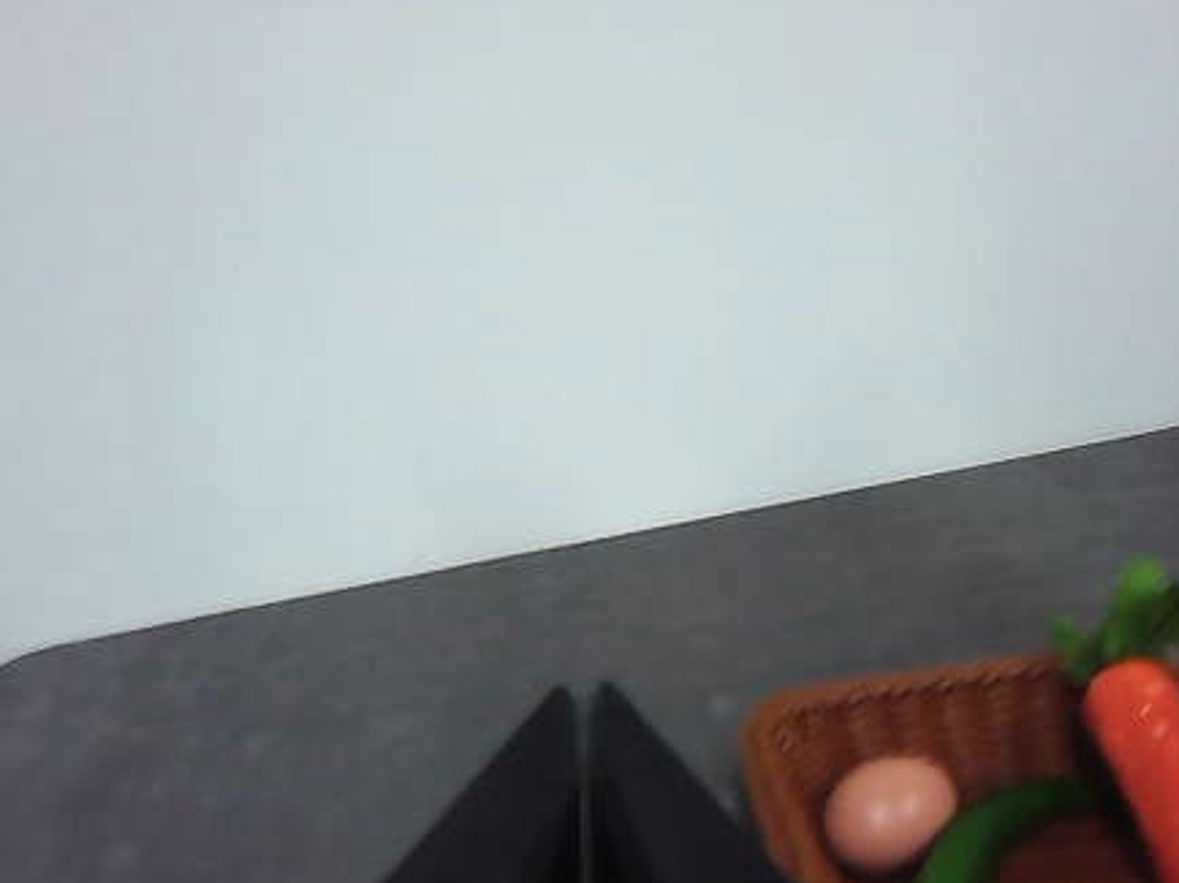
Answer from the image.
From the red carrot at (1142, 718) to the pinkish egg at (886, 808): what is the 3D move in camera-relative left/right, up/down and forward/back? left by 9.7 centimetres / down by 3.8 centimetres / forward by 0.9 centimetres
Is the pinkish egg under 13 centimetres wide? yes
